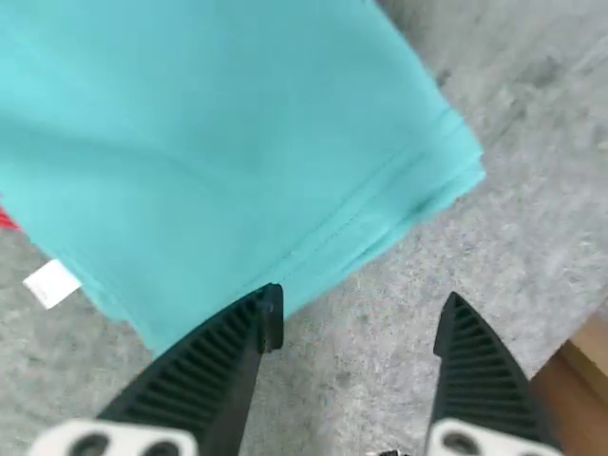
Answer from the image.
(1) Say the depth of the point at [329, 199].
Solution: 0.151 m
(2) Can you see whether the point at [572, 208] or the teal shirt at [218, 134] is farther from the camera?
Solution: the point at [572, 208]
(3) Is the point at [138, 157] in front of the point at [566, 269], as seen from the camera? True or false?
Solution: true
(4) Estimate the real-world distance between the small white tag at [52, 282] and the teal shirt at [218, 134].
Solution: 0.082 m
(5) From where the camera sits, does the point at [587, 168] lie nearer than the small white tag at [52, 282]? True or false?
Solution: false
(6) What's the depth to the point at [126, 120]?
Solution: 0.165 m
